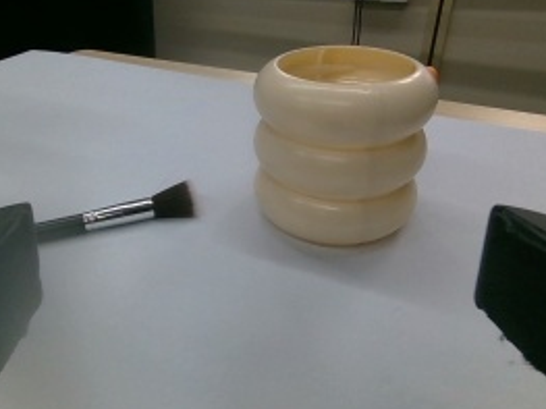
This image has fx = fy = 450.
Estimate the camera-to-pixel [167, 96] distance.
The depth is 0.494 meters.
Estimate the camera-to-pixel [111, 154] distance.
The depth is 0.374 meters.
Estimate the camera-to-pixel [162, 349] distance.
The depth is 0.211 meters.
